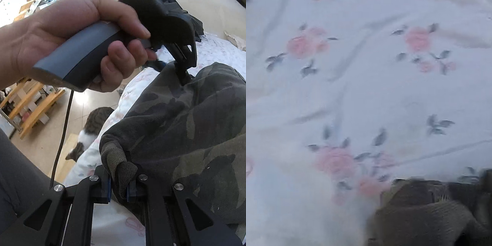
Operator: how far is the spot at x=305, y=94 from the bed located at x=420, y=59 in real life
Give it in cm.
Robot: 8.4
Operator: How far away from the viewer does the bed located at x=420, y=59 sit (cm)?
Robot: 20.2
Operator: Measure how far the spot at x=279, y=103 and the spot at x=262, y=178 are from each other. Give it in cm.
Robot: 4.8
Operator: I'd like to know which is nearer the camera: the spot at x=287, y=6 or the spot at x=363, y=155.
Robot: spot at x=363, y=155
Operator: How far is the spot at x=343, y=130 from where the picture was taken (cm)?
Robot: 17.8
